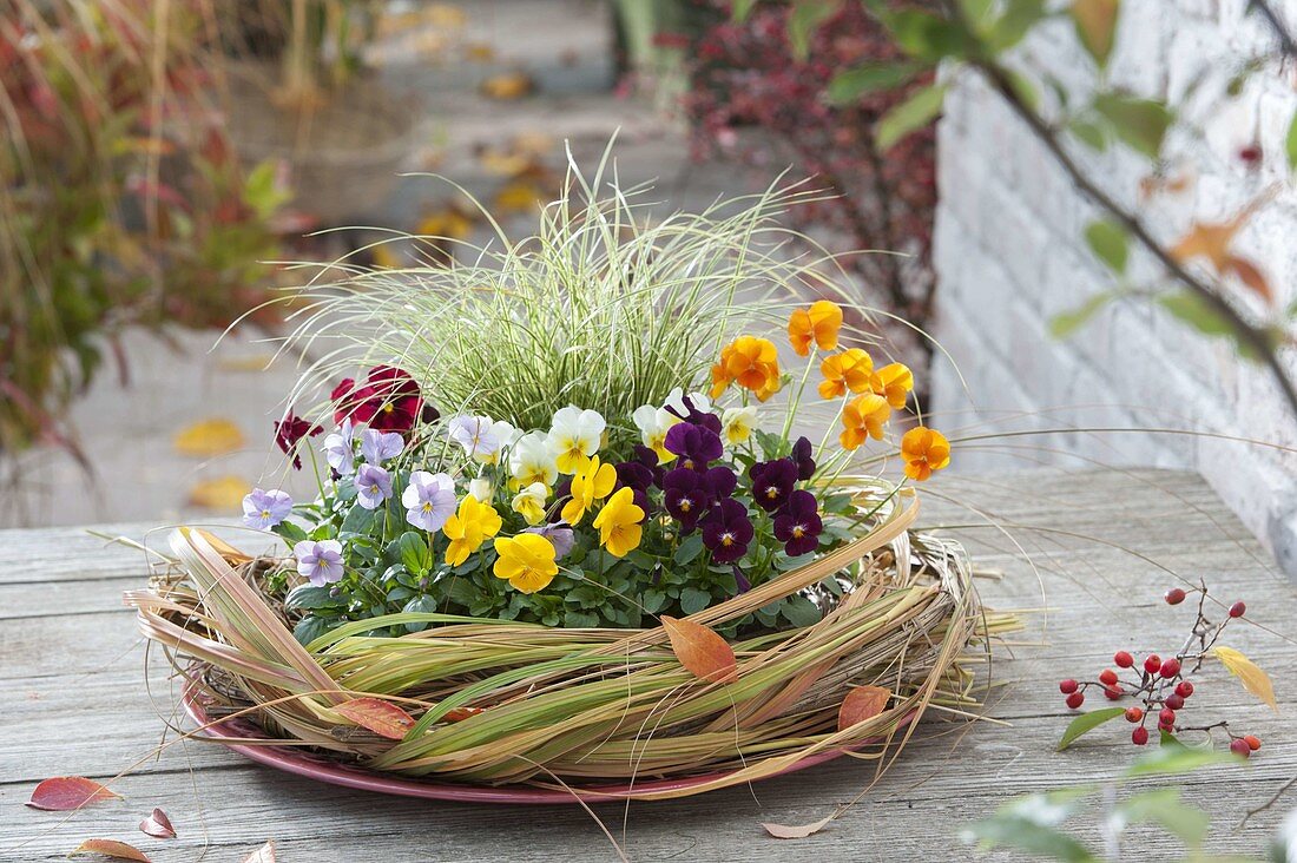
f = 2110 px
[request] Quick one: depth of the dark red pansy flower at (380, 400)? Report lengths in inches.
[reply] 41.7 in
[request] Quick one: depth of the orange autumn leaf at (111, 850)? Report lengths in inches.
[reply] 37.0 in
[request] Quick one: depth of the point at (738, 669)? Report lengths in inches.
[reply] 37.9 in
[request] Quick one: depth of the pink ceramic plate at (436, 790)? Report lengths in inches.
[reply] 37.8 in
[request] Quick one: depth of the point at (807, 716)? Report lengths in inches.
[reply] 39.2 in
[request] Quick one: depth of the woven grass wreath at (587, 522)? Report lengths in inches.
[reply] 40.5 in
